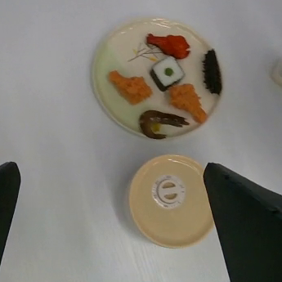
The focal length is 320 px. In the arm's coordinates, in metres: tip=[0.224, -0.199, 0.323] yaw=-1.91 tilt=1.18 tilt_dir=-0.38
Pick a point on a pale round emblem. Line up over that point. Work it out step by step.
Pale round emblem: pixel (168, 190)
Going straight down, the gripper lands at: (90, 213)
Offset right in the image ≈ 0.093 m
Offset up in the image ≈ 0.025 m
Image right, in the arm's axes = (cos(yaw), sin(yaw)) = (cos(-1.91), sin(-1.91)) = (-0.333, -0.943)
Image up, in the arm's axes = (-sin(yaw), cos(yaw)) = (0.943, -0.333)
Move = offset right · image right + offset up · image up = 0.093 · (-0.333, -0.943) + 0.025 · (0.943, -0.333) = (-0.007, -0.096) m
New position = tip + move = (0.224, -0.199) + (-0.007, -0.096) = (0.217, -0.295) m
Distance to move = √((-0.007)² + (-0.096)²) = 0.096 m
Already lined up (within 0.02 m)? 0.096 ≥ 0.02, so no
